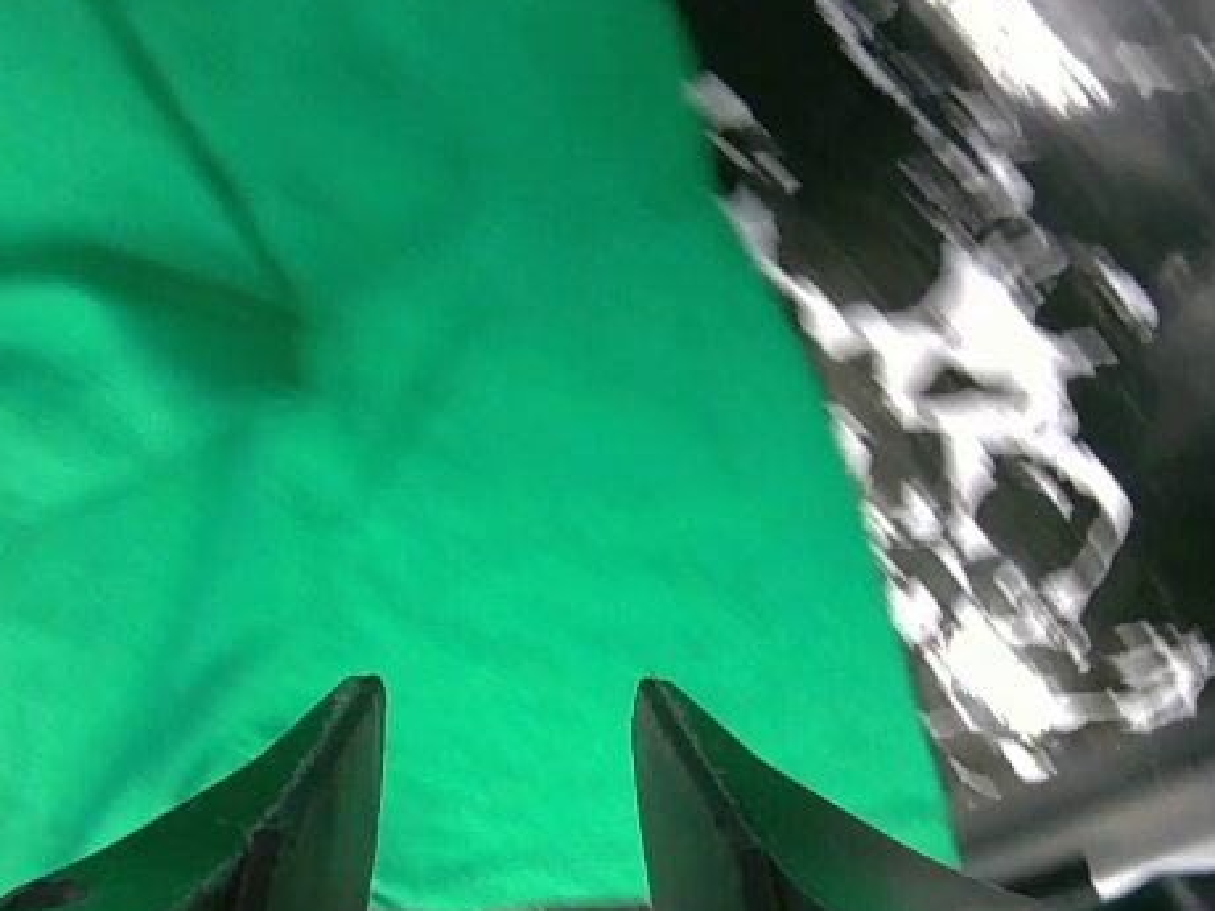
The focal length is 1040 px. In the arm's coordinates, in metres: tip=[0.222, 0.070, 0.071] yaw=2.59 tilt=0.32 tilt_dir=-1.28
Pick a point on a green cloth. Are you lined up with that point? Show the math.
Green cloth: pixel (194, 323)
Spot straight below the gripper: (584, 478)
Gap right in the image ~ -0.071 m
Gap up in the image ~ 0.028 m
Image right, in the arm's axes = (cos(yaw), sin(yaw)) = (cos(2.59), sin(2.59)) = (-0.852, 0.524)
Image up, in the arm's axes = (-sin(yaw), cos(yaw)) = (-0.524, -0.852)
Move = gap right * image right + gap up * image up = -0.071 * (-0.852, 0.524) + 0.028 * (-0.524, -0.852) = (0.046, -0.061) m
Goal = tip + move = (0.222, 0.070) + (0.046, -0.061) = (0.268, 0.009) m
Length of the move = sqrt(0.046**2 + (-0.061)**2) = 0.076 m
Lined up (within 0.02 m)? 0.076 >= 0.02, so no
